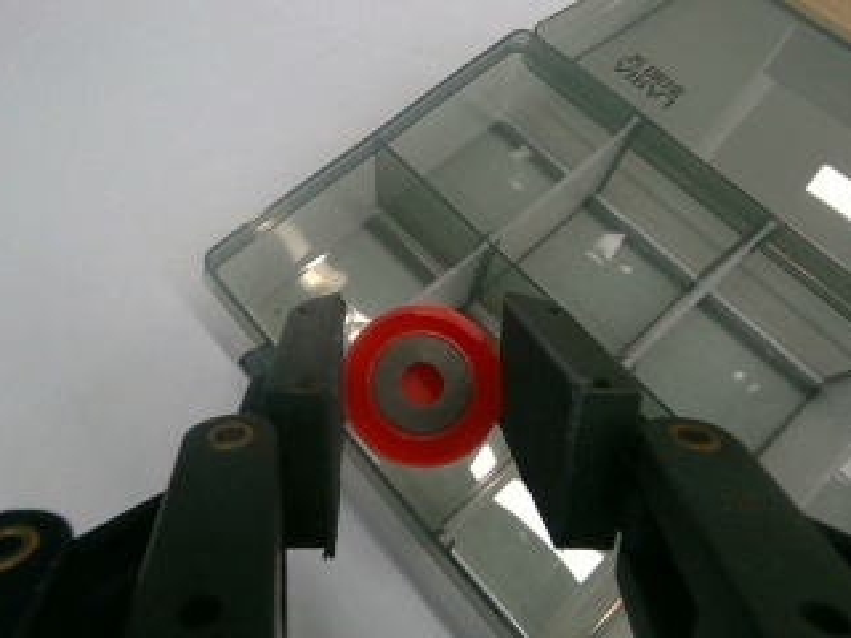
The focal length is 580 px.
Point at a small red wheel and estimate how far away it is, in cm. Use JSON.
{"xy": [421, 392], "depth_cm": 9.2}
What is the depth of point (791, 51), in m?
0.232
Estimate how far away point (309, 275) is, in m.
0.201
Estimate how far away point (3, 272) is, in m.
0.206
